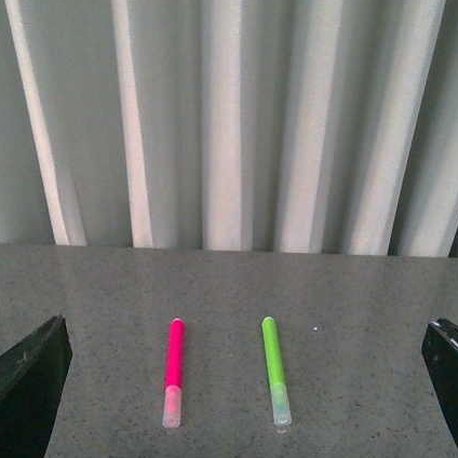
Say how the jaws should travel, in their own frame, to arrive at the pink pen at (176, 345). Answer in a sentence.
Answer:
Relative to the gripper's fingertips, the pink pen at (176, 345) is positioned 0.039 m left, 0.265 m down and 0.265 m forward.
